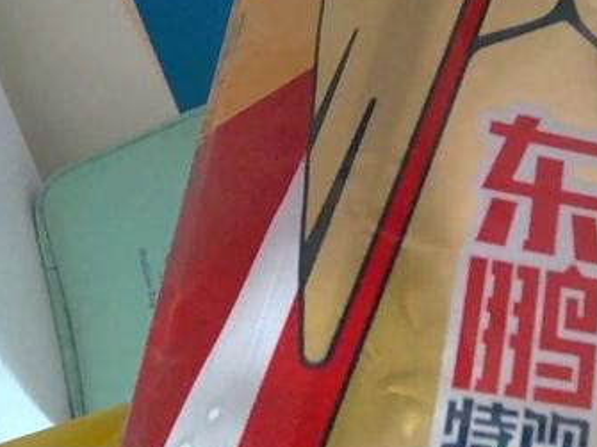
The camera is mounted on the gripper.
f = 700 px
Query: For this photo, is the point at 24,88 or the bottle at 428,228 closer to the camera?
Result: When the point at 24,88 and the bottle at 428,228 are compared by distance to the camera, the closer is the bottle at 428,228.
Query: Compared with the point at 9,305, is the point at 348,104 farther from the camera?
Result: no
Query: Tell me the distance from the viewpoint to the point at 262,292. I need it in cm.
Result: In this image, the depth of the point at 262,292 is roughly 6.2 cm.
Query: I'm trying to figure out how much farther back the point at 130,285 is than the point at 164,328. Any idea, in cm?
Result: With the point at 164,328 set to zero depth, the point at 130,285 sits at 53.7 cm.
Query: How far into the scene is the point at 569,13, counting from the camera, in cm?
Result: From the lens, the point at 569,13 is about 6.1 cm away.
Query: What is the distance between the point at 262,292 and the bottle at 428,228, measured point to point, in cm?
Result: A straight line from the point at 262,292 to the bottle at 428,228 would be 1.6 cm long.
